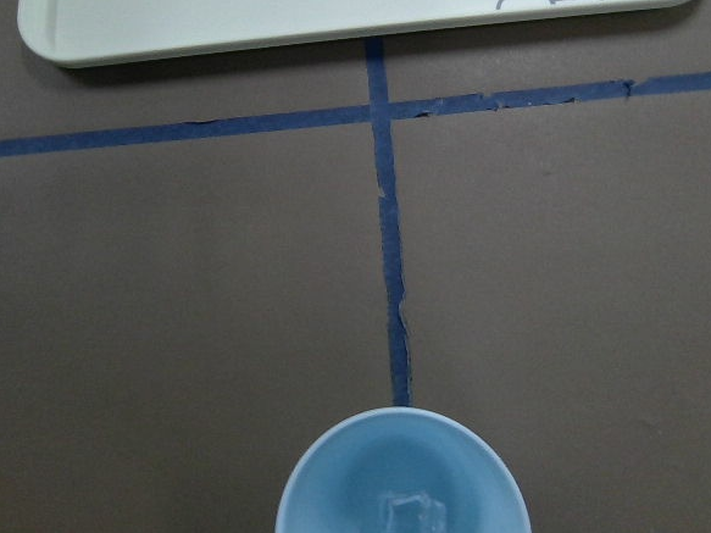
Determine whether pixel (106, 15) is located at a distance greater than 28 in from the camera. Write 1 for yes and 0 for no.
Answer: 0
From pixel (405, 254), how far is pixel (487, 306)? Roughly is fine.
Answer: 2 in
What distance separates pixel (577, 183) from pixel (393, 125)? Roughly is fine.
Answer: 4 in
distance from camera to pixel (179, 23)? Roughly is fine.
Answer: 12 in
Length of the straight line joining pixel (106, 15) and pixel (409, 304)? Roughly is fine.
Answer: 9 in
